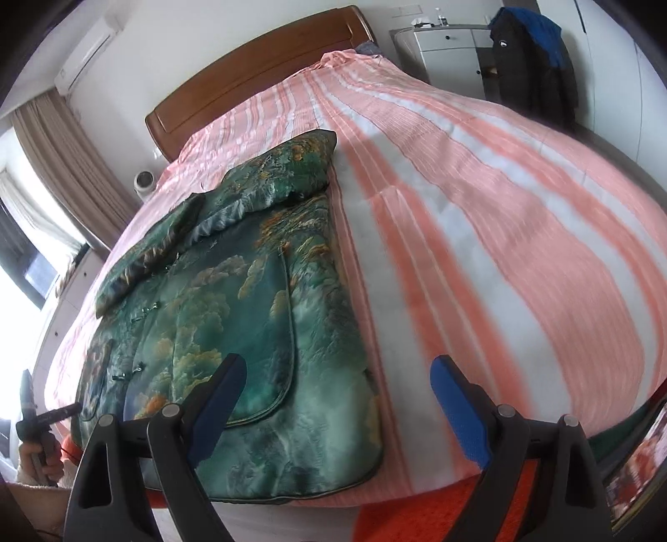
**Question:** What's the z-distance of point (227,283) from the camera (inches)? Just the number.
**Answer:** 9.2

**Question:** Say how much deeper point (208,351) sits than point (279,434). I need it in inches. Just the number.
**Answer:** 2.5

**Question:** For this image, determine the depth of point (307,327). I need it in inches. Just the number.
**Answer:** 6.2

**Question:** Has point (488,147) got more than 7 inches of space between it and the camera?
**Answer:** Yes.

**Question:** Say how far point (307,327) is from point (208,351). I need it in inches. Just the number.
**Answer:** 3.8

**Question:** So how far away from us is point (199,409) in this picture (inches)? Just the number.
**Answer:** 2.7

